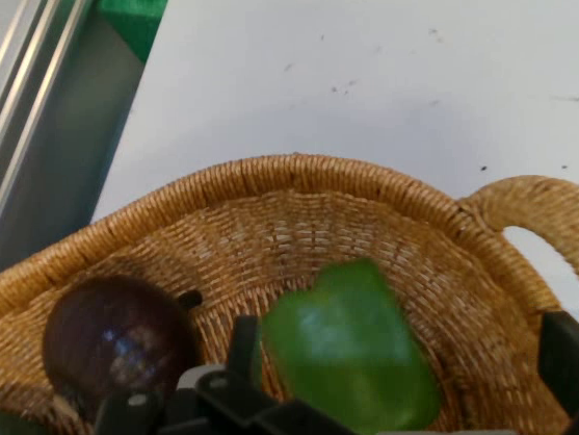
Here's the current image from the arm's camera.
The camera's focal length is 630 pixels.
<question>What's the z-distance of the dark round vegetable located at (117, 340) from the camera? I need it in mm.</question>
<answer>286</answer>
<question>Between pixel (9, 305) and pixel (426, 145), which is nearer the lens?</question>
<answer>pixel (9, 305)</answer>
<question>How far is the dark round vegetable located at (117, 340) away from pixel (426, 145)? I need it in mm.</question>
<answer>215</answer>
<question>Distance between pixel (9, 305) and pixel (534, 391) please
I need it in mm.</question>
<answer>257</answer>
